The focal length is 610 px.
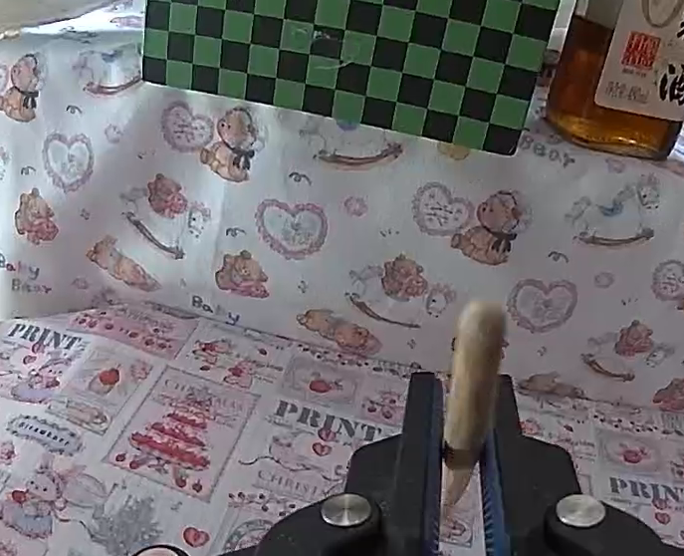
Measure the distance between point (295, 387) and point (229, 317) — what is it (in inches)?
2.22

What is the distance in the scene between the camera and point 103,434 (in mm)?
273

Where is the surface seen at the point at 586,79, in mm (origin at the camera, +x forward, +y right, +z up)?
(261, 114, 94)

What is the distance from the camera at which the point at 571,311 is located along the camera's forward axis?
304 millimetres

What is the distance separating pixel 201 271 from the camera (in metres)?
0.33

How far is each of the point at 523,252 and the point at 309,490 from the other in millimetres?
154

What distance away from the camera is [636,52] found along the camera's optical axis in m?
0.24

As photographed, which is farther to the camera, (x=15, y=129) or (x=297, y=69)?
(x=15, y=129)

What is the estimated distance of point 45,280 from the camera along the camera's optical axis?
351mm

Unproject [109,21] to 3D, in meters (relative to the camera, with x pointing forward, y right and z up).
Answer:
(0.321, -0.143, 0.146)

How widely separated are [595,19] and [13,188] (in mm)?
328

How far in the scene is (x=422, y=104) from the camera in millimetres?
245

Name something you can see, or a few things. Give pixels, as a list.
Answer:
- chopstick (475, 386)

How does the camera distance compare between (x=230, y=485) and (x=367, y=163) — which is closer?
(x=230, y=485)

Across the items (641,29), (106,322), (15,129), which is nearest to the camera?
(641,29)

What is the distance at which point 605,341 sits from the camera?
0.31 meters

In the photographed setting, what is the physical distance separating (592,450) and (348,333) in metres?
0.15

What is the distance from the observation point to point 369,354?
345mm
